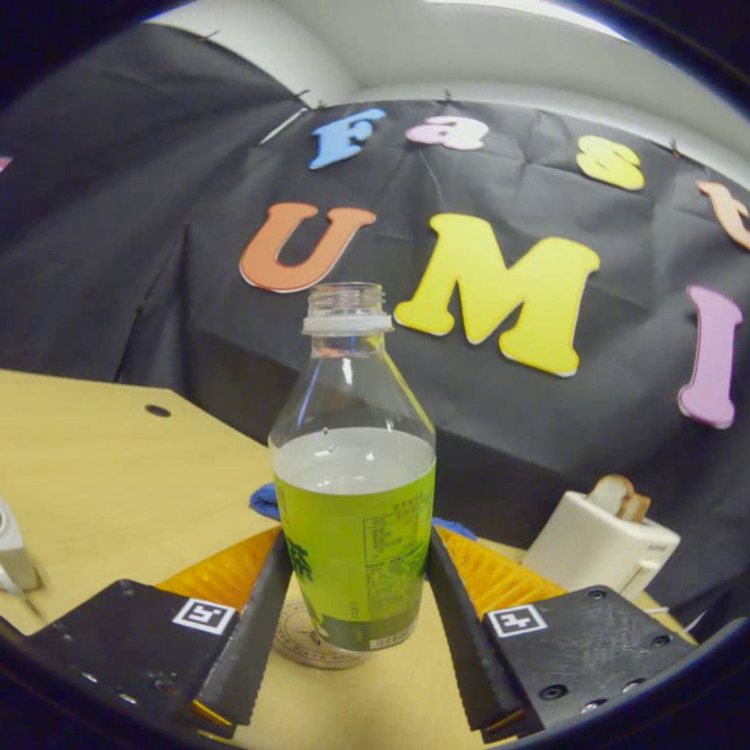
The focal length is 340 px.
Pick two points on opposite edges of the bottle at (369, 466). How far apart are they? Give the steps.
Physical span ≈ 5.6 cm
Opposite edges: (273, 466), (434, 466)
Span in pixels = 434 - 273 = 161 px
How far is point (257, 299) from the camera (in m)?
0.778
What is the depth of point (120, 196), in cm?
61.3
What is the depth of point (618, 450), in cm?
44.7
